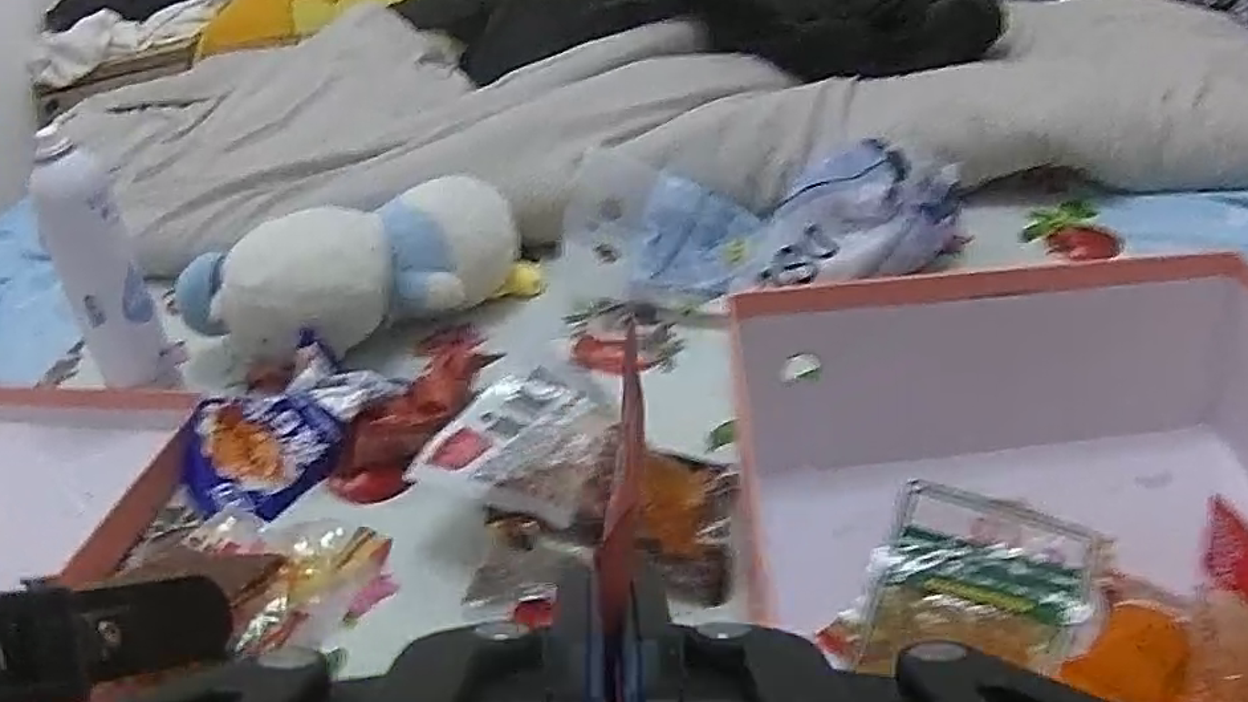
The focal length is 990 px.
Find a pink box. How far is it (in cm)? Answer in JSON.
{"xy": [1116, 394], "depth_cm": 52.0}
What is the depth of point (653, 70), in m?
0.924
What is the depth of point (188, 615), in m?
0.179
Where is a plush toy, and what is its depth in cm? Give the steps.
Pixel: (438, 250)
Edges: (184, 318), (516, 229)
Size in pixels = √((516 − 184)² + (318 − 229)²) = 344 px
True size ≈ 26.4 cm
Depth = focal length × true size / size in pixels = 990 × 26.4 / 344 = 76.0 cm
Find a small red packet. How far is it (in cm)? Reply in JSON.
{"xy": [1242, 561], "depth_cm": 37.5}
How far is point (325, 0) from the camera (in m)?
1.749
